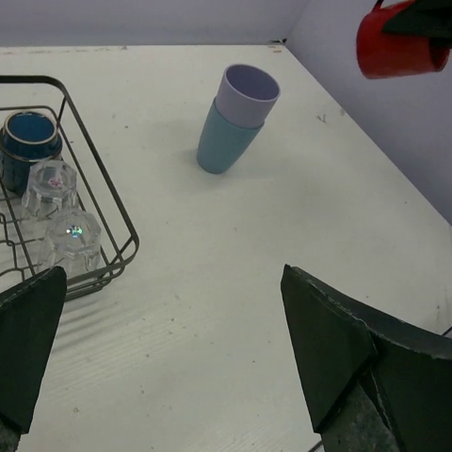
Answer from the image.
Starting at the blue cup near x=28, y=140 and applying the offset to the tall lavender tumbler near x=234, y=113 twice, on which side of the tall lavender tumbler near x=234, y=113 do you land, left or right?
right
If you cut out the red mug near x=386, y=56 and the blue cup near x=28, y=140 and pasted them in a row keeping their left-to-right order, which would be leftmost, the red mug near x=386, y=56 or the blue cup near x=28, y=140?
the blue cup
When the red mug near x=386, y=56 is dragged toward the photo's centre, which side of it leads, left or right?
left
